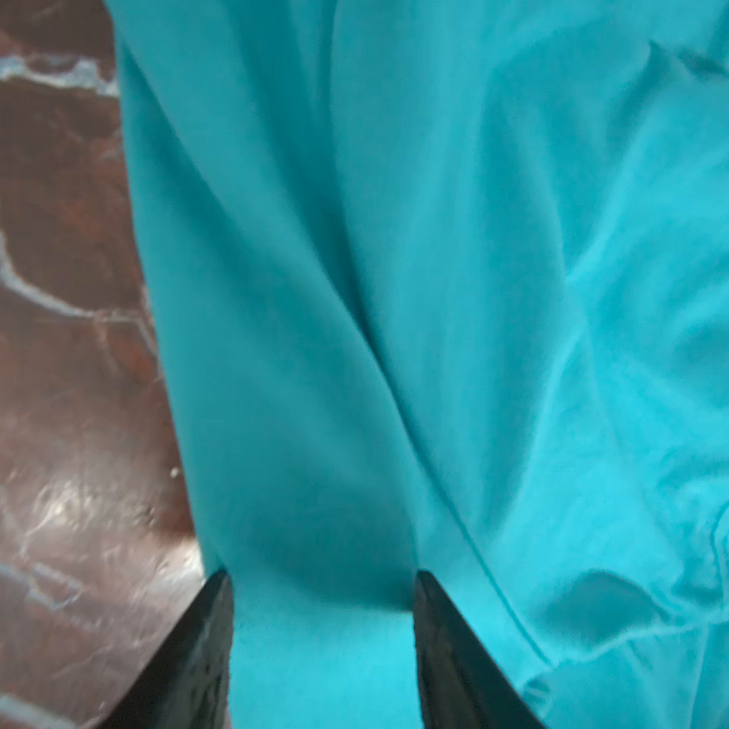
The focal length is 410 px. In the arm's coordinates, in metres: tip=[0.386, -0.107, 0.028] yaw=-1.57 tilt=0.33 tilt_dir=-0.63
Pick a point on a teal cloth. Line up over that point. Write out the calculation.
Teal cloth: pixel (515, 239)
Spot straight below the gripper: (305, 553)
Offset right in the image ≈ 0.050 m
Offset up in the image ≈ 0.076 m
Image right, in the arm's axes = (cos(yaw), sin(yaw)) = (cos(-1.57), sin(-1.57)) = (0.001, -1.000)
Image up, in the arm's axes = (-sin(yaw), cos(yaw)) = (1.000, 0.001)
Move = offset right * image right + offset up * image up = 0.050 * (0.001, -1.000) + 0.076 * (1.000, 0.001) = (0.076, -0.050) m
Target = tip + move = (0.386, -0.107) + (0.076, -0.050) = (0.462, -0.157) m
Length of the move = sqrt(0.076^2 + (-0.050)^2) = 0.091 m
Lined up to begin with (within 0.02 m)? 0.091 >= 0.02, so no
